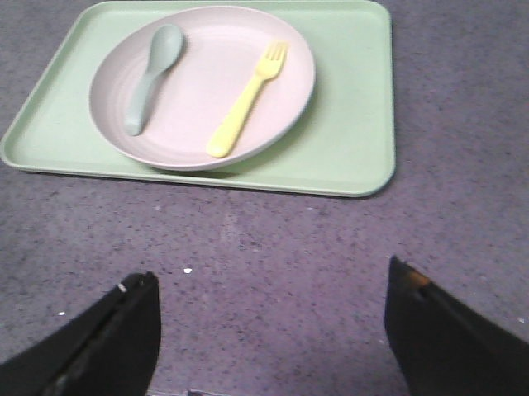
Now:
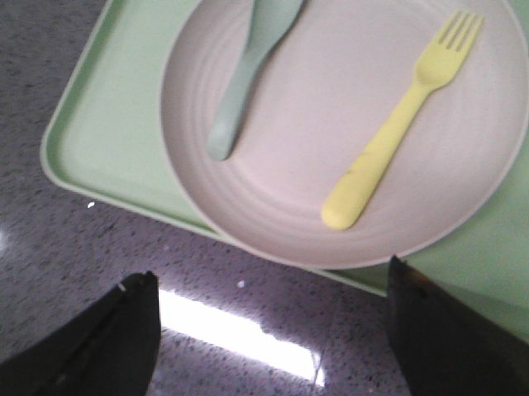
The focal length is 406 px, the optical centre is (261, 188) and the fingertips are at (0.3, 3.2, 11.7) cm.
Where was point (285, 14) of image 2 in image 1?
[171, 54]
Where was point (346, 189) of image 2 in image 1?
[220, 133]
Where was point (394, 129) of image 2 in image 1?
[246, 99]
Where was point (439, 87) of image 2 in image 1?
[270, 78]
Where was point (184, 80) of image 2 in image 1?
[105, 92]
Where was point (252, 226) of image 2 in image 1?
[161, 166]
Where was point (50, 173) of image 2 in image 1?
[8, 162]
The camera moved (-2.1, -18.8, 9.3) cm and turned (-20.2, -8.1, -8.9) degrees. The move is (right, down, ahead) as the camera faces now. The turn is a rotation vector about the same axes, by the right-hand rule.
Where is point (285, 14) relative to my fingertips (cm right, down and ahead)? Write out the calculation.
Same point in image 1: (171, 54)
Lens distortion: small
With the camera's turn undone = (171, 54) rotated by (20.2, 8.1, 8.9) degrees = (256, -140)
Parallax in y = -140 - 14 = -154 px
Pixels from centre = -140 - 188 = -328 px
Depth = (focal length * move down - pixels from centre * move ahead) / parallax = (406 * (-18.8) - (-328) * 9.3) / (-154) = (-7632.8 - (-3050.4)) / (-154) = -4582.4 / (-154) = 29.8 cm
Right of the camera = (x - centre x) * depth / focal length = (285 - 261) * 29.8 / 406 = 1.8 cm
Down from the camera = (y - centre y) * depth / focal length = (14 - 188) * 29.8 / 406 = -12.8 cm
From the fingertips = (right, down, depth) - fingertips = (1.8, -12.8, 29.8) - (0.3, 3.2, 11.7) = (1.5, -16.0, 18.1) cm
Between the fingers? no
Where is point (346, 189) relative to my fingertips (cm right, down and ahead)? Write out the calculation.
Same point in image 1: (220, 133)
Lens distortion: small
With the camera's turn undone = (220, 133) rotated by (20.2, 8.1, 8.9) degrees = (299, -28)
Parallax in y = -28 - 189 = -217 px
Pixels from centre = -28 - 188 = -216 px
Depth = (focal length * move down - pixels from centre * move ahead) / parallax = (406 * (-18.8) - (-216) * 9.3) / (-217) = (-7632.8 - (-2008.8)) / (-217) = -5624 / (-217) = 25.9 cm
Right of the camera = (x - centre x) * depth / focal length = (346 - 261) * 25.9 / 406 = 5.4 cm
Down from the camera = (y - centre y) * depth / focal length = (189 - 188) * 25.9 / 406 = 0.1 cm
From the fingertips = (right, down, depth) - fingertips = (5.4, 0.1, 25.9) - (0.3, 3.2, 11.7) = (5.1, -3.1, 14.2) cm
Between the fingers? no
